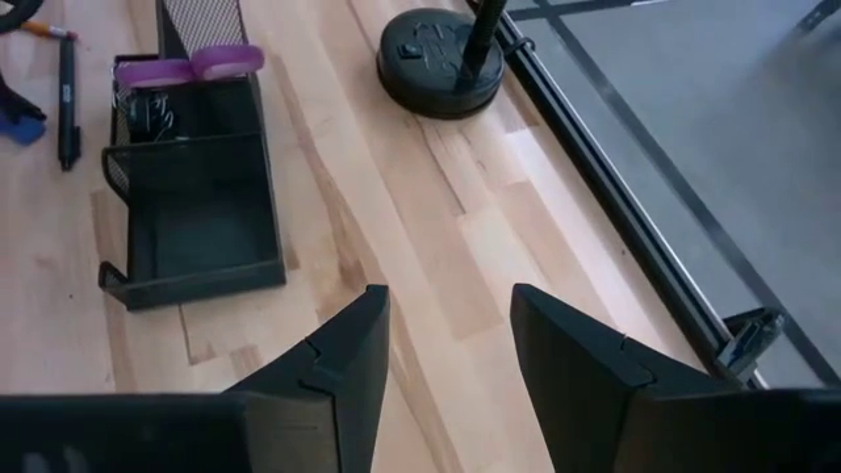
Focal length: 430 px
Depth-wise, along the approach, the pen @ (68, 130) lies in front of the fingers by 9.7 inches.
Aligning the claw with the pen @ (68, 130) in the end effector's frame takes 11.3 inches to the left and 0.6 inches up.
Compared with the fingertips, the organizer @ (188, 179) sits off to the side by 7.4 inches to the left.
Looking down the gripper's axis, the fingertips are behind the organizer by 8.9 inches.
